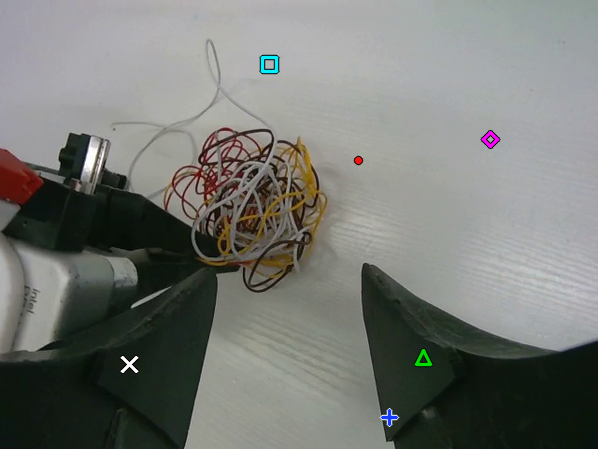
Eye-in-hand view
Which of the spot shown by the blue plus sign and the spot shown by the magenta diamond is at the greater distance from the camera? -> the spot shown by the magenta diamond
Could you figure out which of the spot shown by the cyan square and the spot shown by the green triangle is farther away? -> the spot shown by the cyan square
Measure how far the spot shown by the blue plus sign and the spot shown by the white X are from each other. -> about 0.073m
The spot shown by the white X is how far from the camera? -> about 0.074m
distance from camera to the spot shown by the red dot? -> about 0.258m
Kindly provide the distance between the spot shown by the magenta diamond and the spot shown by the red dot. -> about 0.084m
